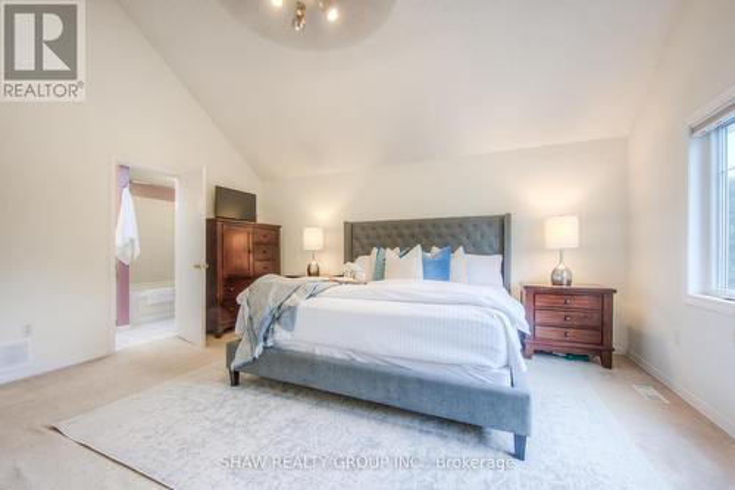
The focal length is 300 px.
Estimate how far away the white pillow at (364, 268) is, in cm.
388.3
